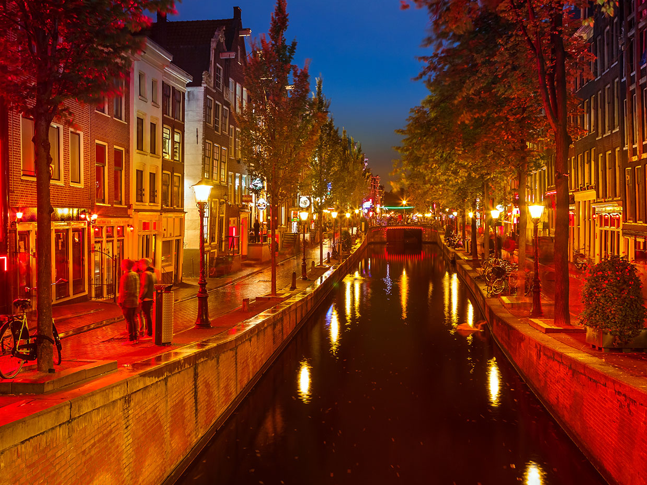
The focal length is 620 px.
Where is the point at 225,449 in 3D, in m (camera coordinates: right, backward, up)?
(-1.74, -10.83, -3.64)

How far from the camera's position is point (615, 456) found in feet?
29.1

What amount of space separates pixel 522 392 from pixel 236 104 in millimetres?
33694

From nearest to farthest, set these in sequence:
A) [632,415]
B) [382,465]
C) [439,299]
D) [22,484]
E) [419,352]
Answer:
[22,484] → [632,415] → [382,465] → [419,352] → [439,299]

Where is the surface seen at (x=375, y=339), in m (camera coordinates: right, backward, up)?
(1.64, -20.07, -3.11)

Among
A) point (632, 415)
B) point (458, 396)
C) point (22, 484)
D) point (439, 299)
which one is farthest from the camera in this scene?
point (439, 299)

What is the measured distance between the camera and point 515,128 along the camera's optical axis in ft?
72.0

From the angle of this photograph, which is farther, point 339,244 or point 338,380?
point 339,244

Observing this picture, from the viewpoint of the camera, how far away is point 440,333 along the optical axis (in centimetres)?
2146

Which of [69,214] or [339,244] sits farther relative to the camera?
[339,244]

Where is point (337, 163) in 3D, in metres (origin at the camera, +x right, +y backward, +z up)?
(0.99, -48.31, 6.14)

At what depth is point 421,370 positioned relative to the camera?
16137 millimetres

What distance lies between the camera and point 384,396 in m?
13.8

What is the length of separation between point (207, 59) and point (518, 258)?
2215 centimetres

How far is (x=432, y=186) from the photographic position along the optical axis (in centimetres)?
3629

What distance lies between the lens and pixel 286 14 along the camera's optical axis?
80.3 ft

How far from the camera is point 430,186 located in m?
36.8

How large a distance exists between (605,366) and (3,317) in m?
9.39

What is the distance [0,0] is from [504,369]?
13834 millimetres

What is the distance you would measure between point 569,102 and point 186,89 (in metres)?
22.5

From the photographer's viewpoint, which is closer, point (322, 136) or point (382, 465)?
point (382, 465)

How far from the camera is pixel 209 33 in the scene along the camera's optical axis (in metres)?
38.3

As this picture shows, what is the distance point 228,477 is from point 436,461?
339cm
